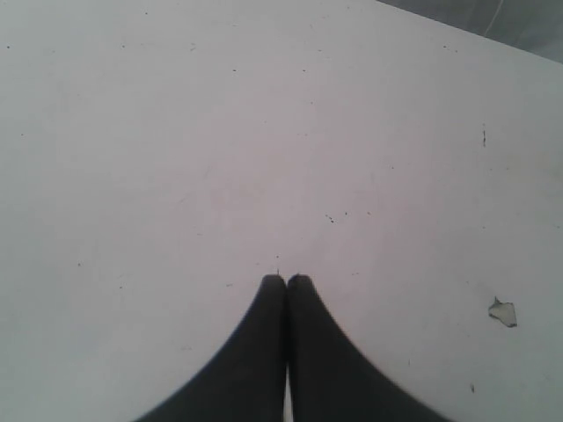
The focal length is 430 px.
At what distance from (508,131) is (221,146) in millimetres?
324

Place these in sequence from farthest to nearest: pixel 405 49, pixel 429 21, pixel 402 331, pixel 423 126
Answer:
pixel 429 21 → pixel 405 49 → pixel 423 126 → pixel 402 331

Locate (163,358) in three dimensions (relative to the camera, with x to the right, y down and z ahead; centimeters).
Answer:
(-6.6, 9.4, 24.5)

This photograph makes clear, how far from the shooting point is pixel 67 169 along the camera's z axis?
1.063 feet

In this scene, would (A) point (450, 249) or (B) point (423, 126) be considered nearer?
(A) point (450, 249)

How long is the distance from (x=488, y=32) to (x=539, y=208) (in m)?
0.487

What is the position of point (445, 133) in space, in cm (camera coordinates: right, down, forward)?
(17.4, -6.1, 45.7)

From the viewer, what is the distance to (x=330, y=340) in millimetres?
83

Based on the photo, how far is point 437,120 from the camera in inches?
18.52

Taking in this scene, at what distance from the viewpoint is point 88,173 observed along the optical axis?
1.065 ft

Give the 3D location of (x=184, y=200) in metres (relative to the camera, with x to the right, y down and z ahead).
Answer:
(-0.072, 0.006, 0.326)

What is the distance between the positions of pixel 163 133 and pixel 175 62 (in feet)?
0.370

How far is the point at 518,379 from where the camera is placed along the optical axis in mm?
280

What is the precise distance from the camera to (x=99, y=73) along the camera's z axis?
41.2cm

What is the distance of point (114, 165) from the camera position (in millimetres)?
335

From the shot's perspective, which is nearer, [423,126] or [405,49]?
[423,126]

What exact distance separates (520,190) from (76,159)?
39.4 cm

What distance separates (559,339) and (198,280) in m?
0.256

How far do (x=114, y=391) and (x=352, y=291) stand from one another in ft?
0.517

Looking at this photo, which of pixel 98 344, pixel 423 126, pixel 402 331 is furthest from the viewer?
pixel 423 126

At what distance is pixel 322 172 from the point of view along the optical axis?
0.377 m

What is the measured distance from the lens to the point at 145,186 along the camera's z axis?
0.327 meters

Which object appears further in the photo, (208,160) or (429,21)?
(429,21)
